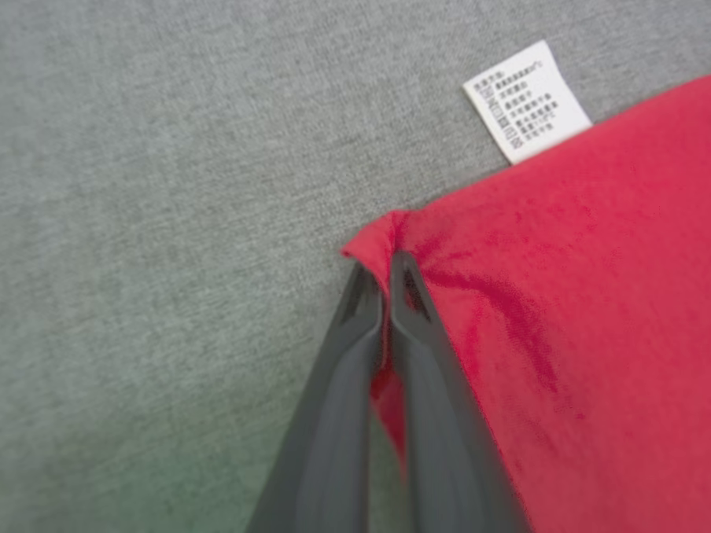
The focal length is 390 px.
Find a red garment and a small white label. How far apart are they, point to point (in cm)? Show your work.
Red garment: pixel (660, 270), depth ≈ 10.0 cm
Small white label: pixel (520, 95), depth ≈ 10.2 cm
Gap in the image plane ≈ 5.9 cm
Depth gap = 10.2 − 10.0 = 0.2 cm
Total distance = √(gap in the image plane² + depth gap²) = √(5.9² + 0.2²) = 5.9 cm
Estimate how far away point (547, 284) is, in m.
0.097
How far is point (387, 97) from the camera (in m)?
0.099
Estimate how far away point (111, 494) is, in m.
0.082
